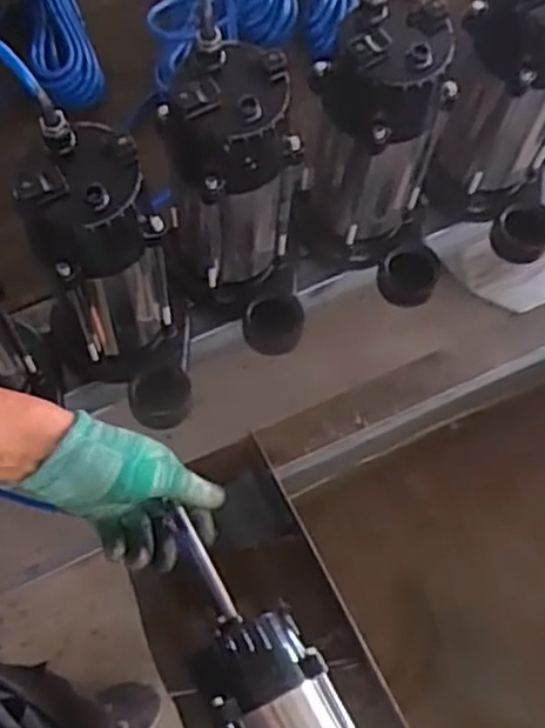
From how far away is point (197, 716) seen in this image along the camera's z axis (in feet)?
2.020

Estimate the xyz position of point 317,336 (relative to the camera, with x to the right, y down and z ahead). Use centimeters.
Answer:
(9.5, -5.5, 174.4)

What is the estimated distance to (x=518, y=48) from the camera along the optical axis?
67.4 cm

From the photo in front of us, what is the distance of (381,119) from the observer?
2.096ft

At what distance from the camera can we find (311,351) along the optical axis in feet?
5.634

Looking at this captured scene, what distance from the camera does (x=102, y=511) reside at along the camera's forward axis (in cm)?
61.3

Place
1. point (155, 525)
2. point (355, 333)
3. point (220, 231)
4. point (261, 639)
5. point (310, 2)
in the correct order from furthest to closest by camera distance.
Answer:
1. point (355, 333)
2. point (310, 2)
3. point (220, 231)
4. point (155, 525)
5. point (261, 639)

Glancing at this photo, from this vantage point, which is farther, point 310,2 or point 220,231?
point 310,2

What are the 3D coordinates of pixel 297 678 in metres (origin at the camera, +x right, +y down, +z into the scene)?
(0.018, 0.222, 0.555)

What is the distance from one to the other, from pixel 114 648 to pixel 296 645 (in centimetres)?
88.9

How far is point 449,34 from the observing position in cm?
65.1

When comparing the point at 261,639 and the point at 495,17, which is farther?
the point at 495,17

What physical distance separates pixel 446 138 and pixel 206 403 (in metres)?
1.049

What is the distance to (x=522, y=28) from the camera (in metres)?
0.653

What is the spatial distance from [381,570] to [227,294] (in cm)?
35.9

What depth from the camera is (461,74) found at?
72.8 centimetres

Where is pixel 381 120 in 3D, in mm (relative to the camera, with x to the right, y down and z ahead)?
(81, -182, 640)

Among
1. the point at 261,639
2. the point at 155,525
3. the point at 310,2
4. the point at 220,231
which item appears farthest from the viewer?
the point at 310,2

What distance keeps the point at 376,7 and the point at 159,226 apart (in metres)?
0.226

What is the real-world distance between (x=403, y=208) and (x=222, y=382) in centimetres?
98.9

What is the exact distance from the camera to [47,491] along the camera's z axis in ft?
1.837

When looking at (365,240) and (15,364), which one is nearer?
(15,364)

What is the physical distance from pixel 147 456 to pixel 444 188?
439mm
